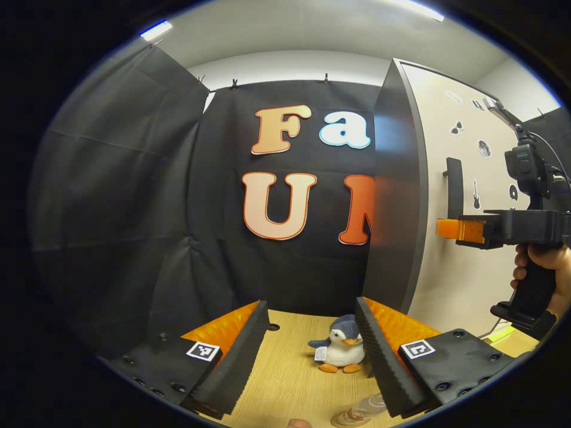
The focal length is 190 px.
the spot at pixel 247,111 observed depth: 32.7 inches.
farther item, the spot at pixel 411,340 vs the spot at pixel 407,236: The spot at pixel 407,236.
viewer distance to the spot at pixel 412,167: 10.8 inches.
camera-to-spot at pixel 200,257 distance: 31.3 inches.
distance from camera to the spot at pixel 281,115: 31.3 inches.
